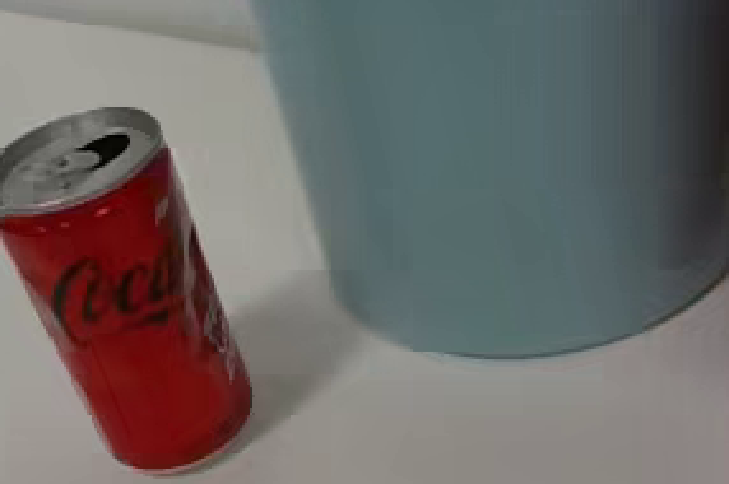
Prompt: In this image, is the can narrower than 3 centimeters? (yes/no)
Response: no

